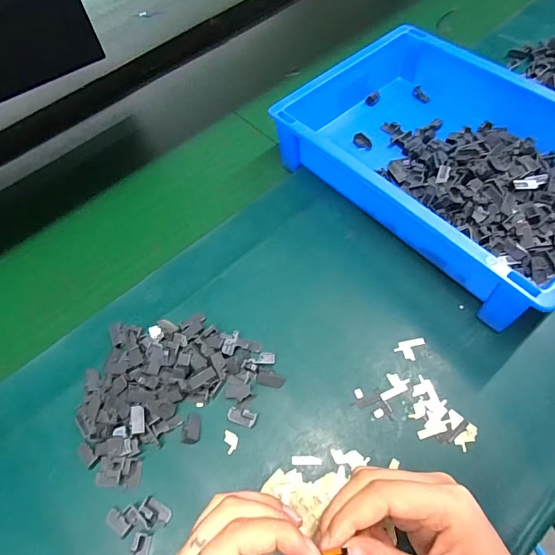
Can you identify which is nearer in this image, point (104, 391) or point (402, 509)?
point (402, 509)

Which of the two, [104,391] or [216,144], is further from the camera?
[216,144]

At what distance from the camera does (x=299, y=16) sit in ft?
2.07

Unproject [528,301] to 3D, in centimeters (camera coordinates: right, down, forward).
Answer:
(17.9, 1.7, 29.1)

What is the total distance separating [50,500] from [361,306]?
0.945 feet

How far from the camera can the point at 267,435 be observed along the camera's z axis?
0.32m

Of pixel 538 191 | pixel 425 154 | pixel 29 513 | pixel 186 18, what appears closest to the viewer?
pixel 29 513

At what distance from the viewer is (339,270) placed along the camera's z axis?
0.38 metres

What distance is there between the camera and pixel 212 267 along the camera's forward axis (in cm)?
39.3

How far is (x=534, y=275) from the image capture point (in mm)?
342

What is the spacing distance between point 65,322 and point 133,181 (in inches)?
7.28

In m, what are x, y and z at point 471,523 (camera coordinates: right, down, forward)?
(0.104, 0.132, 0.218)

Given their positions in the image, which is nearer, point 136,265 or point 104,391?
point 104,391

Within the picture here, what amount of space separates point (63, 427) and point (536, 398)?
0.38 metres

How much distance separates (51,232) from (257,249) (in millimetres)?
227

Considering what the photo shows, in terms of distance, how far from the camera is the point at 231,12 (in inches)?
25.33

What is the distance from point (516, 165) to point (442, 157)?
2.64 inches

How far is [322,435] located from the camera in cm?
31.4

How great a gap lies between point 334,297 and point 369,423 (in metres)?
0.11

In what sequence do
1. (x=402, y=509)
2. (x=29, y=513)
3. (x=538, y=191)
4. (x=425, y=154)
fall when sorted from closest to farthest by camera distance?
(x=402, y=509)
(x=29, y=513)
(x=538, y=191)
(x=425, y=154)

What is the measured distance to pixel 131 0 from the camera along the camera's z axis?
69.2 centimetres

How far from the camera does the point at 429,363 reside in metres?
0.34

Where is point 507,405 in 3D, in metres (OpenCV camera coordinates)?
(0.181, 0.101, 0.321)
